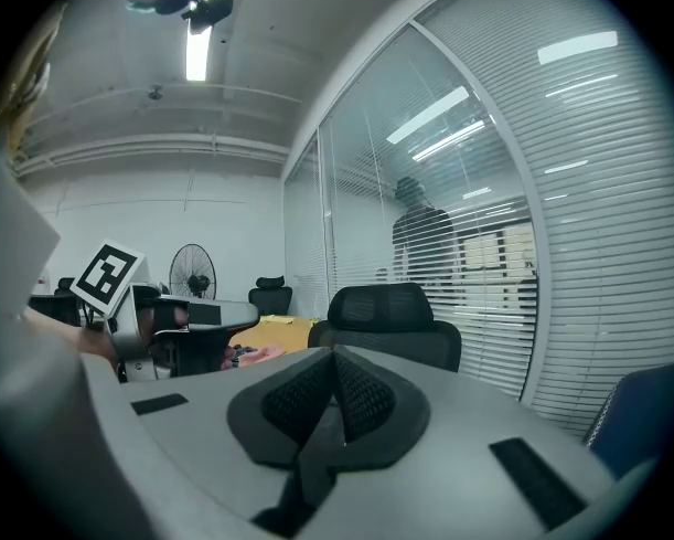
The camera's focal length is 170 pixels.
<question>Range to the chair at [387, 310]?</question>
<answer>Around 0.56 meters</answer>
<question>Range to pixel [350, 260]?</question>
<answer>Around 0.97 meters</answer>
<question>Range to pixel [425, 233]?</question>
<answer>Around 0.56 meters</answer>
